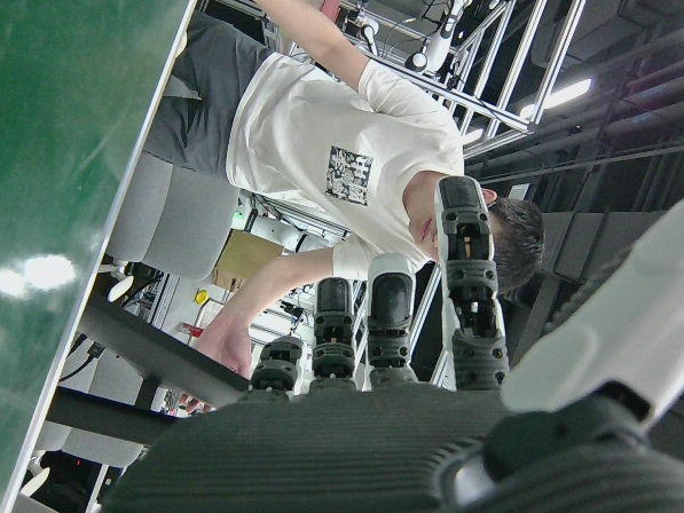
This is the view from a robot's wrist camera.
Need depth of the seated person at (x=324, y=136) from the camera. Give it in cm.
123.6 centimetres.
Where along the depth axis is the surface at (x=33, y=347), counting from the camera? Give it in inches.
8.4 inches.
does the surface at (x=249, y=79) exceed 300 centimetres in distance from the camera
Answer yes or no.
No.
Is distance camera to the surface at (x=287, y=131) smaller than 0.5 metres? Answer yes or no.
No.
